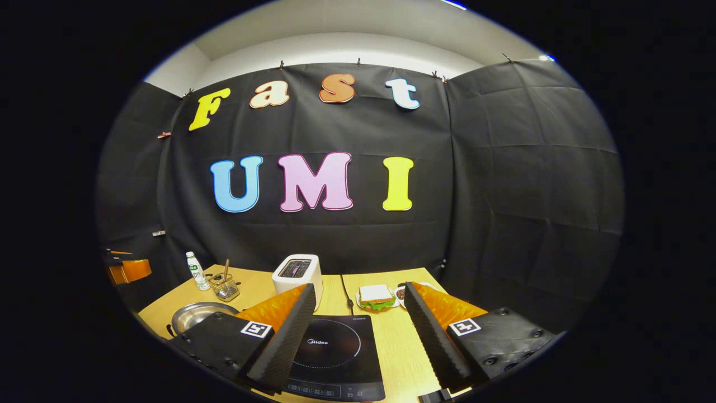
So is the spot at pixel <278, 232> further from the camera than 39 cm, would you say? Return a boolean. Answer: true
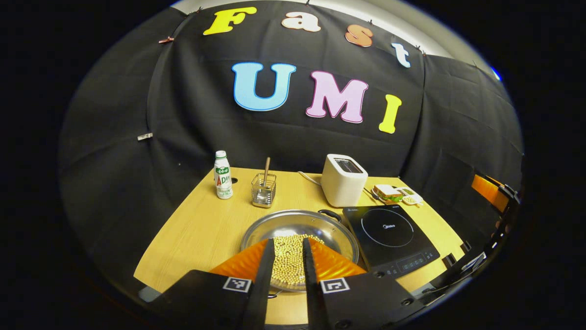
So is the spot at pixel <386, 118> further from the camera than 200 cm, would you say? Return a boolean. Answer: false
